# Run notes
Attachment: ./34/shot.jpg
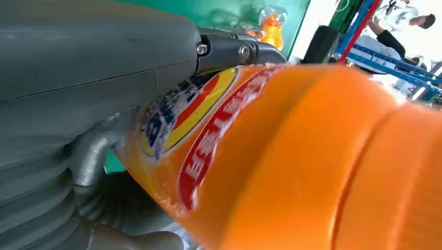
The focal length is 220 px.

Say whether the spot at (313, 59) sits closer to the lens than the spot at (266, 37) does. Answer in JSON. {"answer": false}
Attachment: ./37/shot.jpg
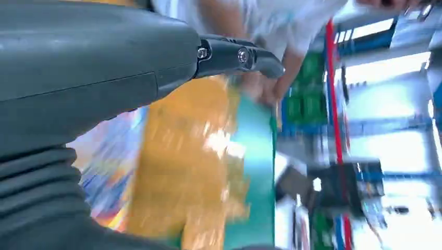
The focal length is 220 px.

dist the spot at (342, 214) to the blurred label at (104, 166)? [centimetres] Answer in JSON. {"answer_cm": 240.8}
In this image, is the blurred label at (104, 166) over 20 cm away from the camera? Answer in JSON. {"answer": true}
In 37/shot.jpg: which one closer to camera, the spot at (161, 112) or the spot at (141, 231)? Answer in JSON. {"answer": "spot at (141, 231)"}
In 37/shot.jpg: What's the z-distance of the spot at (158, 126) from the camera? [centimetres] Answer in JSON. {"answer_cm": 35.8}
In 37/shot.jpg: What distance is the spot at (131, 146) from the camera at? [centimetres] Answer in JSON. {"answer_cm": 31.1}
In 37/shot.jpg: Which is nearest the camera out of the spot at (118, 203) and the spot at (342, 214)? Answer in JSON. {"answer": "spot at (118, 203)"}
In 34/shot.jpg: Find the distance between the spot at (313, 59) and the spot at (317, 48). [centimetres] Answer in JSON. {"answer_cm": 5.6}
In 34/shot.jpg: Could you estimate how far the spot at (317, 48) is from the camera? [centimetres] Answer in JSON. {"answer_cm": 113.6}
